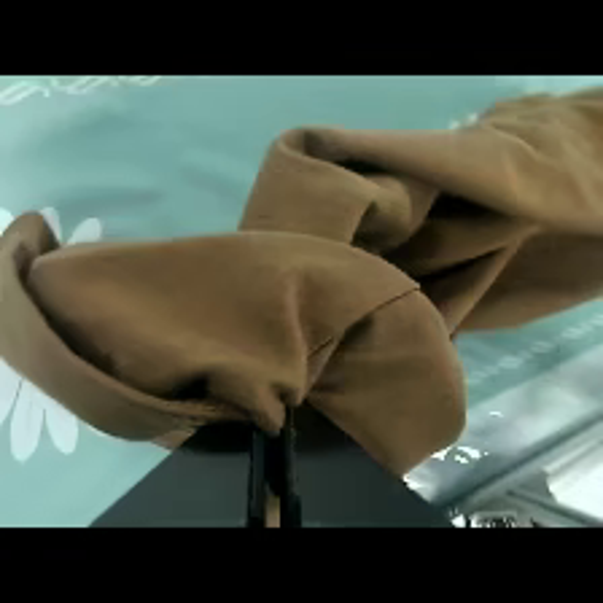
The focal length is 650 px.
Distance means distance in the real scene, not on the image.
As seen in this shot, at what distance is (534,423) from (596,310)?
10.5 cm

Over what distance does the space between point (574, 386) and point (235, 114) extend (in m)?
0.33

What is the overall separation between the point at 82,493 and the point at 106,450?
23mm

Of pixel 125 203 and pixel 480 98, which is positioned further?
pixel 480 98

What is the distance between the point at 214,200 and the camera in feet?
1.17

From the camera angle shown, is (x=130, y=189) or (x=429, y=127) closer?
(x=130, y=189)

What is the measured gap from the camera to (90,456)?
319 millimetres

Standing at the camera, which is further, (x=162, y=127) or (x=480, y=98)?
(x=480, y=98)

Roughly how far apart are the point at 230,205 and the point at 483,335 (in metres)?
0.20

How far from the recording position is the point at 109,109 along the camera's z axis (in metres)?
0.33

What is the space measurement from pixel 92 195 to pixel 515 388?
319mm

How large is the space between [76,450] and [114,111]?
17.2cm

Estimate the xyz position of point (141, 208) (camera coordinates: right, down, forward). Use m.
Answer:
(-0.073, -0.054, 0.337)

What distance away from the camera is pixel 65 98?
32.2cm

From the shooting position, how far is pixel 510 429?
0.47 meters

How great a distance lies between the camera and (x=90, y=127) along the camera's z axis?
0.33 meters

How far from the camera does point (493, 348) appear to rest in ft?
1.48

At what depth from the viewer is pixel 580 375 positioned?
49.7 centimetres

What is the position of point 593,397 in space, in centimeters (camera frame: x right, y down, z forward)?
(24.4, 6.7, 50.5)

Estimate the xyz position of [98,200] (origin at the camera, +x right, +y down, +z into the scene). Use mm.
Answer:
(-92, -56, 326)

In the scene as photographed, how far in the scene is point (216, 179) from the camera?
35.7cm
